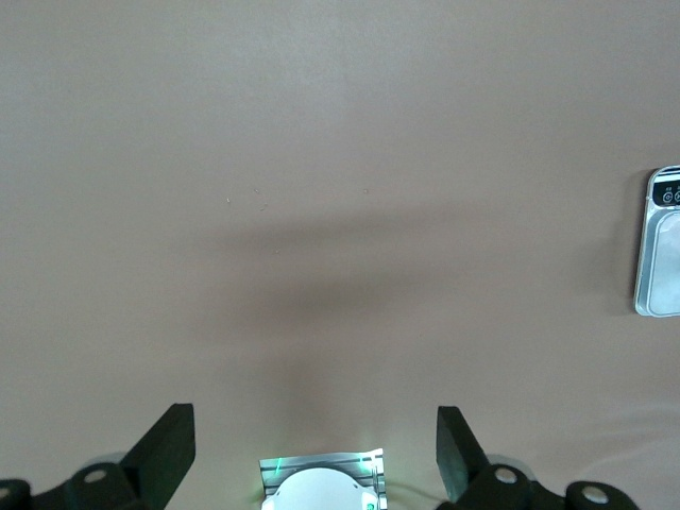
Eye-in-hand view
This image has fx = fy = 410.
> Need the camera-distance difference: point x=6, y=318 minus point x=381, y=26.
About 0.102 metres
> How far away from the viewer does point x=320, y=362 sit?
About 0.597 metres
> Is point x=581, y=101 at less than 0.2 metres from the camera? (Y/N)
N
